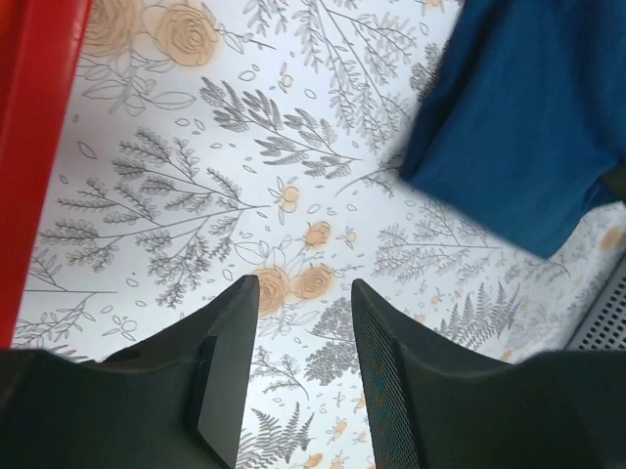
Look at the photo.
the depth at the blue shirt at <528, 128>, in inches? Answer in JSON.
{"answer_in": 12.2}
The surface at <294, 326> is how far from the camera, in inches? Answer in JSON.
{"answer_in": 11.5}
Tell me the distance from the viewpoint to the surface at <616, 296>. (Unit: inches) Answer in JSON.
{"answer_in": 21.1}
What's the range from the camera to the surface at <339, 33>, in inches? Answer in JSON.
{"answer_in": 8.5}
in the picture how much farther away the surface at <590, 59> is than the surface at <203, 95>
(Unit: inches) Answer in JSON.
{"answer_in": 4.2}
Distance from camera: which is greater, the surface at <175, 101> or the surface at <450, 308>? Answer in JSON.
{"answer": "surface at <450, 308>"}
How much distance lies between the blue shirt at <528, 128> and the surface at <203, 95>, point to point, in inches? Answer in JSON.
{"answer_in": 10.3}
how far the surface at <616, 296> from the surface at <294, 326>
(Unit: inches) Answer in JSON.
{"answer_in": 20.1}
